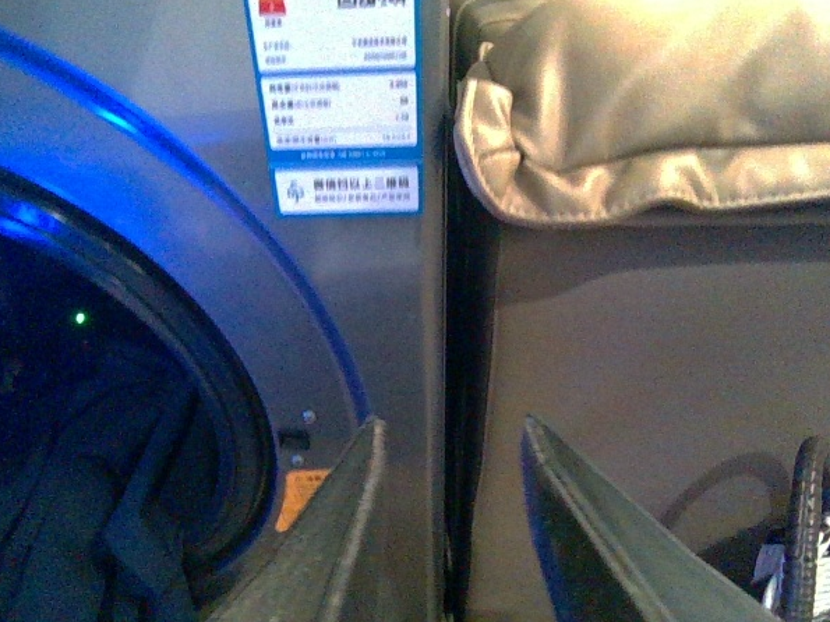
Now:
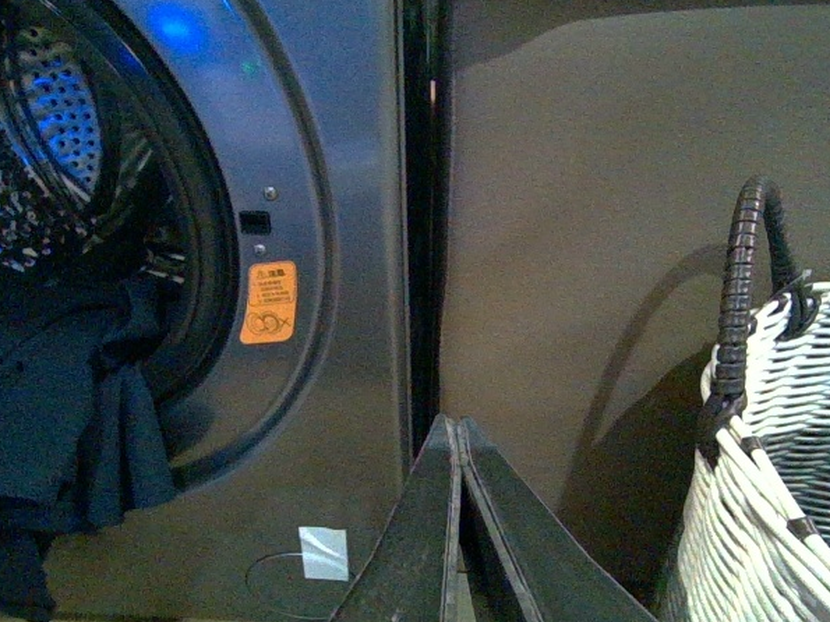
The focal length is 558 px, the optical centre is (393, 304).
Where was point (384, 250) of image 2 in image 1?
[424, 466]
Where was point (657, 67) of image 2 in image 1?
[708, 309]
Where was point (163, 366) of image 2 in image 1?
[198, 542]
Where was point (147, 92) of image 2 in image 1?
[184, 333]
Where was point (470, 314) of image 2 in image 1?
[508, 501]
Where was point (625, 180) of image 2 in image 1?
[671, 400]
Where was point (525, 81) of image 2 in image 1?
[571, 317]
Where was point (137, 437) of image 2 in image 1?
[172, 612]
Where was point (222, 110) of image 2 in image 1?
[261, 351]
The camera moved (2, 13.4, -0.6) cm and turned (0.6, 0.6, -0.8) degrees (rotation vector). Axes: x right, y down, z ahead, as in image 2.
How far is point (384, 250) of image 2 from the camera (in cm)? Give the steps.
In image 1: (424, 466)
Lens distortion: small
With the camera's turn undone = (424, 466) rotated by (-0.6, -0.6, 0.8) degrees = (416, 473)
Disparity in y = 473 - 250 = 223 px
Pixels from centre = 473 - 304 = 169 px
Depth = (focal length × move down - pixels from centre × move ahead) / disparity = (558 × 13.4 - 169 × (-0.6)) / 223 = (7477.2 - (-101.4)) / 223 = 7578.6 / 223 = 34.0 cm
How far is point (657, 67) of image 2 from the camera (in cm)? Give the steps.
In image 1: (708, 309)
Lens distortion: small
With the camera's turn undone = (708, 309) rotated by (-0.6, -0.6, 0.8) degrees = (700, 319)
Disparity in y = 319 - 67 = 252 px
Pixels from centre = 319 - 304 = 15 px
Depth = (focal length × move down - pixels from centre × move ahead) / disparity = (558 × 13.4 - 15 × (-0.6)) / 252 = (7477.2 - (-9)) / 252 = 7486.2 / 252 = 29.7 cm
